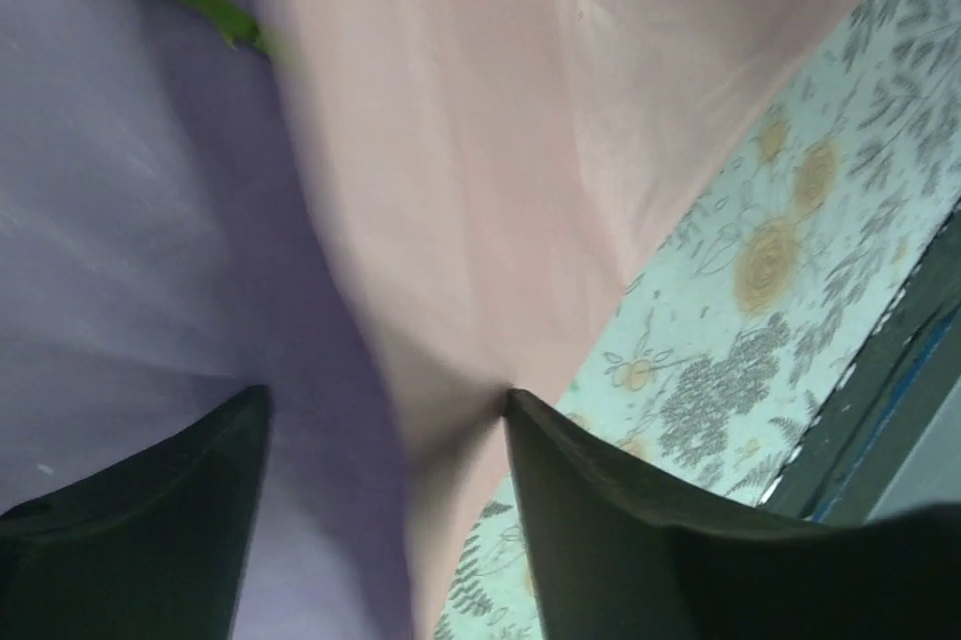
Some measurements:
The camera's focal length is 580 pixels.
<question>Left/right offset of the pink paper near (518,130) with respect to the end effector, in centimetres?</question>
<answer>right 3.6 cm</answer>
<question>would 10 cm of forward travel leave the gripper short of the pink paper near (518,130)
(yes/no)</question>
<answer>no</answer>
